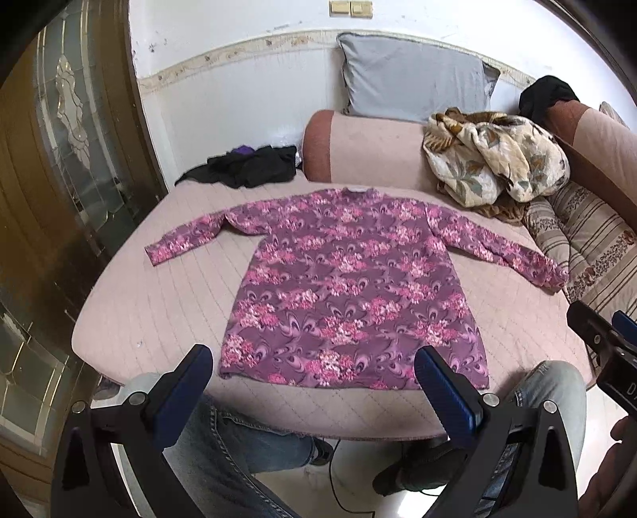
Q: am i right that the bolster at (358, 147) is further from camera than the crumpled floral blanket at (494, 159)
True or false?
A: true
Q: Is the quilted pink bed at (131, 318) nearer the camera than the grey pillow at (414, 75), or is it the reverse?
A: quilted pink bed
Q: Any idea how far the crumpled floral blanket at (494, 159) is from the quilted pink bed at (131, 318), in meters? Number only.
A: 1.015
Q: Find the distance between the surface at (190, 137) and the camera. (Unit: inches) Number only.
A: 41.0
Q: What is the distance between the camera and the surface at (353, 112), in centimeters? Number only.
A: 77.9
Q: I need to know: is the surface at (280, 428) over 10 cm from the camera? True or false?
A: true
